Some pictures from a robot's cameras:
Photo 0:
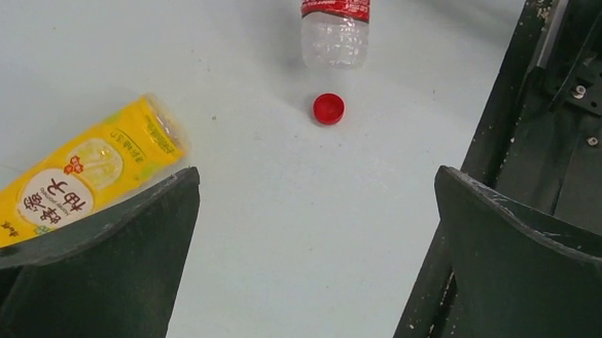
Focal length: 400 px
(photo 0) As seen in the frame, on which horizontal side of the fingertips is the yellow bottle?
Left.
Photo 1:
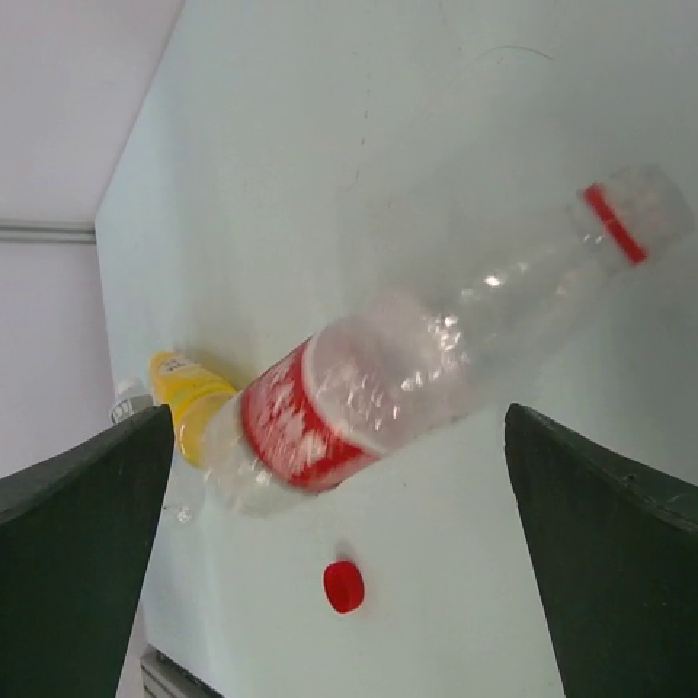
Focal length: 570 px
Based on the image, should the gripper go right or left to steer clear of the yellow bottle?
Right.
